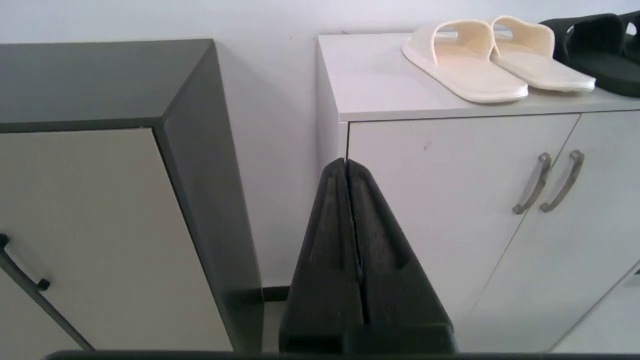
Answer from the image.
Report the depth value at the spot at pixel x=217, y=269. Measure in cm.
32.9 centimetres
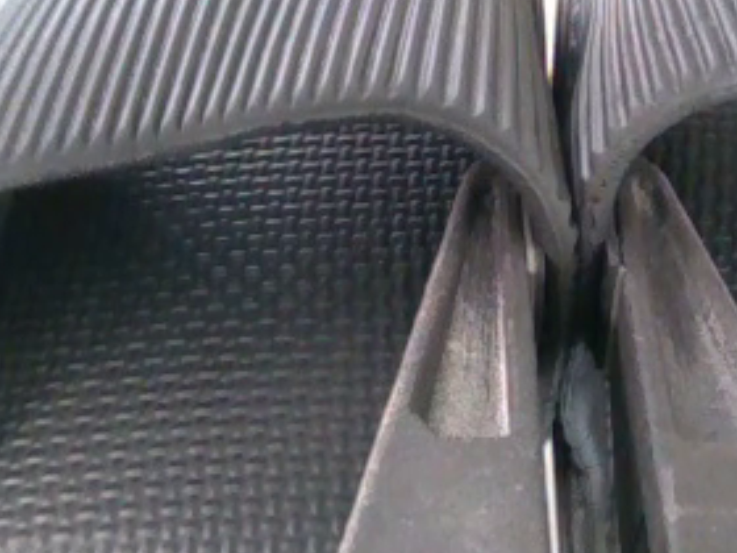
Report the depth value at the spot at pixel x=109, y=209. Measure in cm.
13.1 centimetres
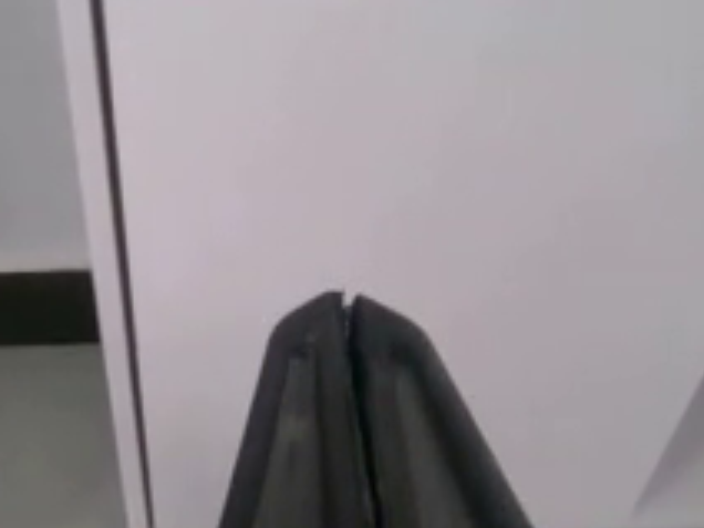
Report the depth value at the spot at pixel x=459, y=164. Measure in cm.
26.0 centimetres
